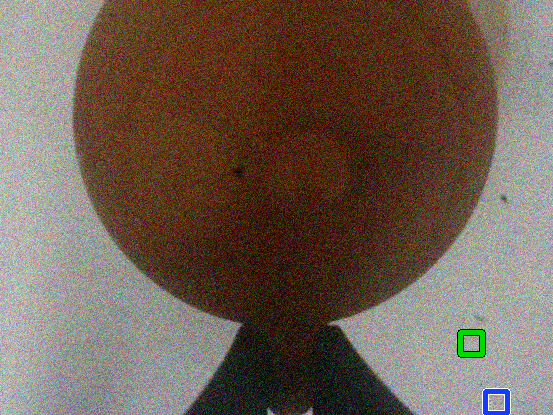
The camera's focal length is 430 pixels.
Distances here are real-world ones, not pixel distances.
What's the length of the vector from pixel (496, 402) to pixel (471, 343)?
Estimated: 0.033 m.
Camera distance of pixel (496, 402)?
About 0.211 m from the camera.
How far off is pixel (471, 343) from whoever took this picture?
Around 0.210 m.
